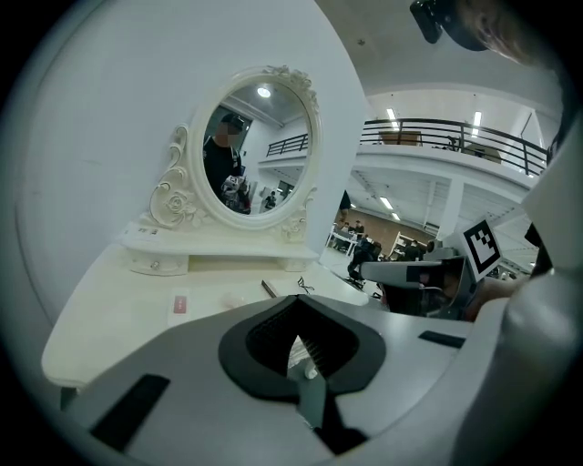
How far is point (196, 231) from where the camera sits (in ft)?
1.391

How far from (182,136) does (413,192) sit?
434.1cm

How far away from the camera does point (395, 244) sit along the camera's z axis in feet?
13.223

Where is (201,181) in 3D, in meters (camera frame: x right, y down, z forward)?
(-0.286, -0.153, 0.379)

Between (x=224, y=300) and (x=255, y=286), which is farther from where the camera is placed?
(x=255, y=286)

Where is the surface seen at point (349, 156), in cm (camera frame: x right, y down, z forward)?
(39.2, -50.7, 84.2)

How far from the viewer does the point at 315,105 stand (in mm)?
497

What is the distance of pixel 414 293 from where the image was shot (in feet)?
0.438

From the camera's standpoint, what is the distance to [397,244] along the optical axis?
4.023 meters

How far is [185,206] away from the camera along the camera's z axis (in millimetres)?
375

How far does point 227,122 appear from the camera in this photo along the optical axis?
38.1 cm

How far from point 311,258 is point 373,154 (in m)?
2.923

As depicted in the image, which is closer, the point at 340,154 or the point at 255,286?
the point at 255,286

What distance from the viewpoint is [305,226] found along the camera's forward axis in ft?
2.400

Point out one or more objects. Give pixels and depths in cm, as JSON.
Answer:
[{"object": "case", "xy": [178, 303], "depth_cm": 23.5}]

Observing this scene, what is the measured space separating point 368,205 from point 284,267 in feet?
15.050

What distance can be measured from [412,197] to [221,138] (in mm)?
4557
